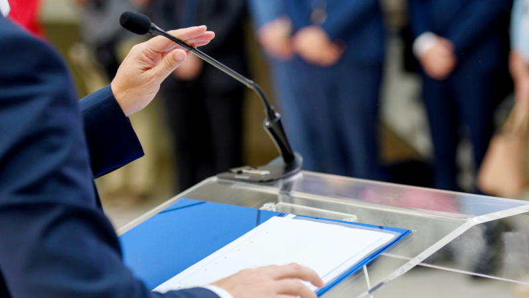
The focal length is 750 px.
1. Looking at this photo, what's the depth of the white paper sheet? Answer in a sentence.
From where the picture was taken, the white paper sheet is about 94.1 cm away.
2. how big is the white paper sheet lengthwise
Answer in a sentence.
The maximum extent of the white paper sheet is roughly 30.6 cm.
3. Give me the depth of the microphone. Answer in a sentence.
The microphone lies at roughly 125.7 cm from the camera.
